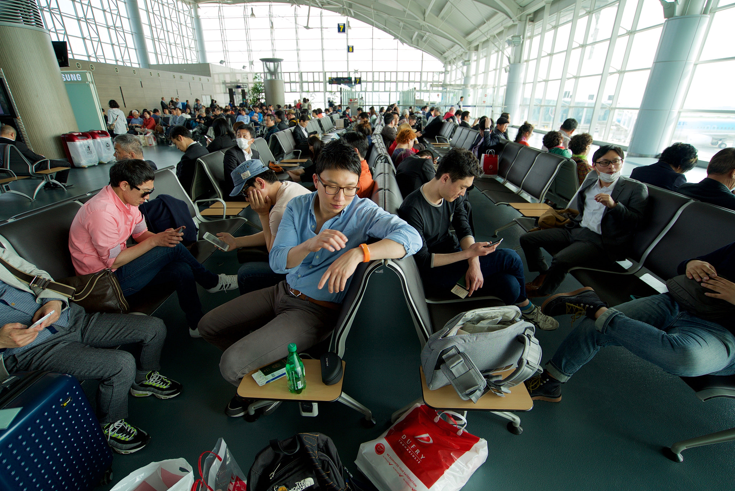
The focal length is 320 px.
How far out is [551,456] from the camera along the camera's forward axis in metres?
1.65

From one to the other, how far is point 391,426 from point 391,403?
33 cm

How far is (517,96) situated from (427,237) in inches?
600

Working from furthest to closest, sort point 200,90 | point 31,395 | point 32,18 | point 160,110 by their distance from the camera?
point 200,90, point 160,110, point 32,18, point 31,395

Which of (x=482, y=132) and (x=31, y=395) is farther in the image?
(x=482, y=132)

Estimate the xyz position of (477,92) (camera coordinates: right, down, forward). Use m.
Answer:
(7.66, -10.66, 22.63)

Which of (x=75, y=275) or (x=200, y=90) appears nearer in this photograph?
(x=75, y=275)

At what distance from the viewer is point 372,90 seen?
28.8 m

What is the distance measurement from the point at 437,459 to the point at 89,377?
5.52 feet

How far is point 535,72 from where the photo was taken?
549 inches

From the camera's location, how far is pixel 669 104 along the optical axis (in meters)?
7.09

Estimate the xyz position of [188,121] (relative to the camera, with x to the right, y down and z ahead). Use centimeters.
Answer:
(-694, -480, 1258)

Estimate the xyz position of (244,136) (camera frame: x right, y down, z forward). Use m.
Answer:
(-1.80, -1.61, 4.76)

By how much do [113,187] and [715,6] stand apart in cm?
1038

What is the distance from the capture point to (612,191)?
268 centimetres

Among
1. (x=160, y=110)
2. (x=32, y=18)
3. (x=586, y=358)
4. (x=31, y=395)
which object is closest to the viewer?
(x=31, y=395)

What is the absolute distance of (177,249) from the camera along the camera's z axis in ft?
7.79

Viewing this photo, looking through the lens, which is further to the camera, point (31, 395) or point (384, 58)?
point (384, 58)

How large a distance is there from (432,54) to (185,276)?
33.9m

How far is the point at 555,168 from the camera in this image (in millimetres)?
3764

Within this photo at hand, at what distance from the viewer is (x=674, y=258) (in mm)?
2181

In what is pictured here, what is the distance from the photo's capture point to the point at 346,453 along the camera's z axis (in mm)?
1645

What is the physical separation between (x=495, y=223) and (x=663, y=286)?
198cm
